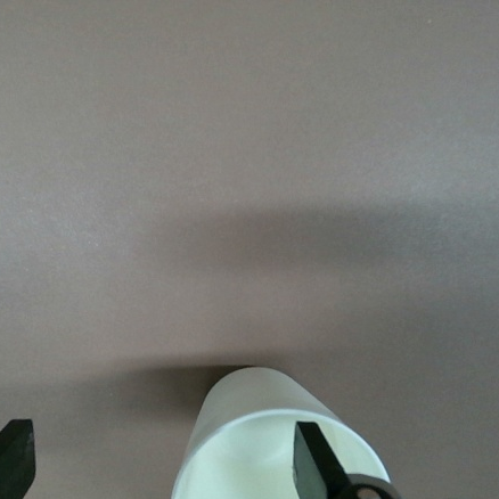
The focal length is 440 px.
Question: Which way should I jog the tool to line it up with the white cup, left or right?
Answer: right

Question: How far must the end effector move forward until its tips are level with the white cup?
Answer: 39 mm

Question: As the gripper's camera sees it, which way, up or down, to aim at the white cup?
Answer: down

